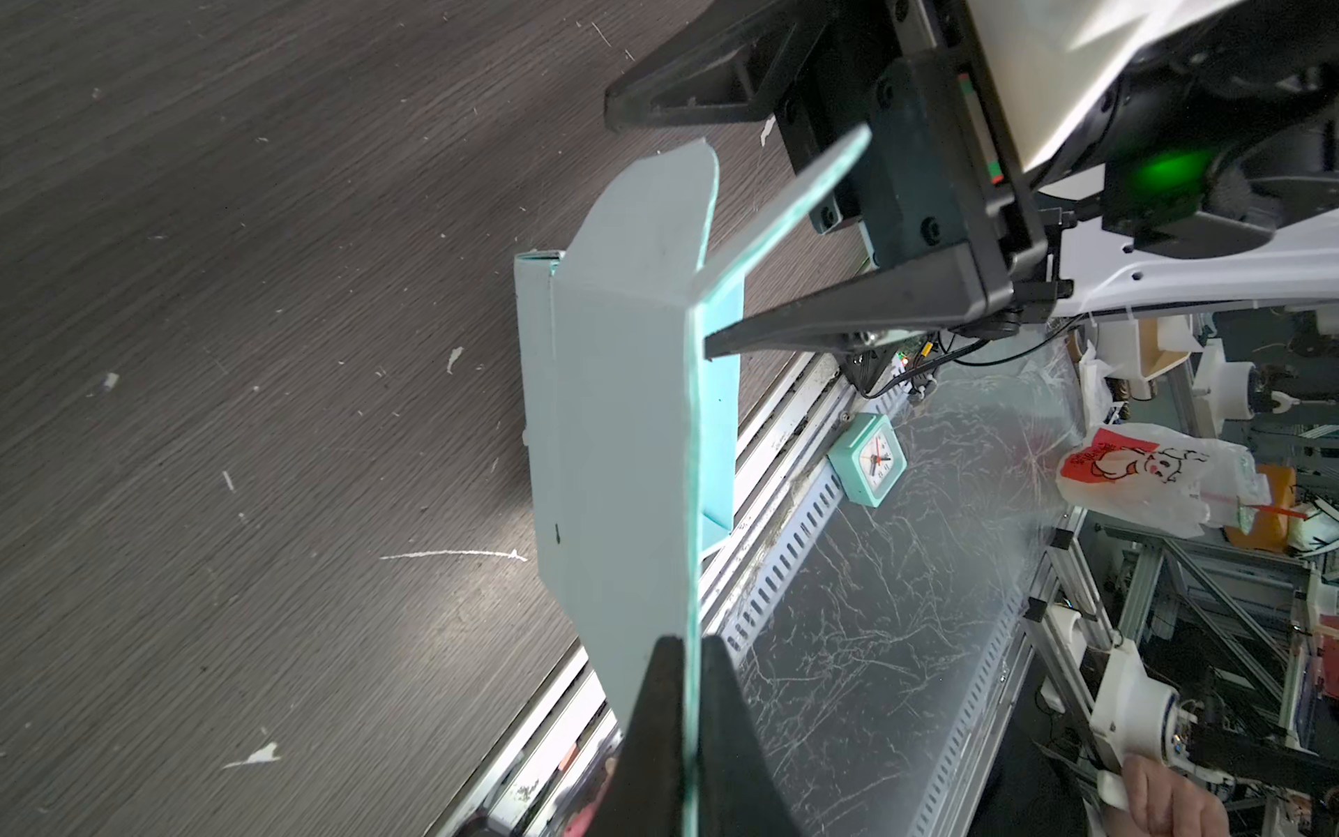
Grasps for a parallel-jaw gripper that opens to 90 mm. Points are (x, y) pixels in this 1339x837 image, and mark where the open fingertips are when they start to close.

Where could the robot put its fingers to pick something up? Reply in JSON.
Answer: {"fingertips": [[854, 508], [855, 407]]}

